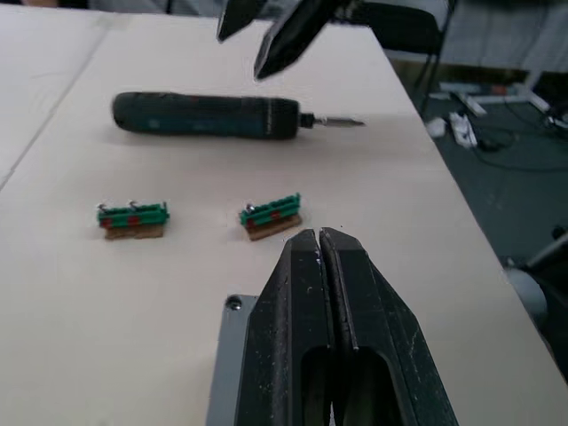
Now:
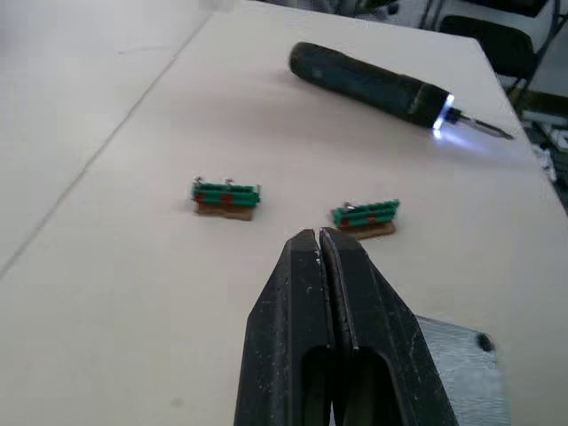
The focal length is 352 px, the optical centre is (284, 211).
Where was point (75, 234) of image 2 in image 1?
out of view
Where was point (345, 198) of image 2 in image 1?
[253, 199]
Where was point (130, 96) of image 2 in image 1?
[29, 130]
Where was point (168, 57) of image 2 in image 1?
[67, 83]
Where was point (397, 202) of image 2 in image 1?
[298, 196]
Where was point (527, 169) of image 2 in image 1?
[420, 144]
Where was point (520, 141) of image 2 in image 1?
[413, 119]
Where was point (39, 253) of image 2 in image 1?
out of view
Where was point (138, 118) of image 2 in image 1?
[39, 152]
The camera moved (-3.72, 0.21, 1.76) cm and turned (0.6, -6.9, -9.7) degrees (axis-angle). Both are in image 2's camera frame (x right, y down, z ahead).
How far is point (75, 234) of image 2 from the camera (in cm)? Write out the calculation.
Match in image 1: out of view, so can't triangulate
Estimated depth ≈ 23.3 cm
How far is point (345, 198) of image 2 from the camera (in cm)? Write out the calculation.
Match in image 1: (253, 199)
Lens distortion: small
Without the rotation = (253, 199) rotated by (-0.6, 6.9, 9.7) degrees = (297, 201)
Disparity in x = 297 - 345 = -48 px
Pixels from centre = 297 - 284 = 13 px
Depth = (focal length · move right - pixels from centre · move ahead) / disparity = (352 · (-3.72) - 13 · 1.76) / (-48) = (-1309.44 - 22.88) / (-48) = -1332.32 / (-48) = 27.8 cm
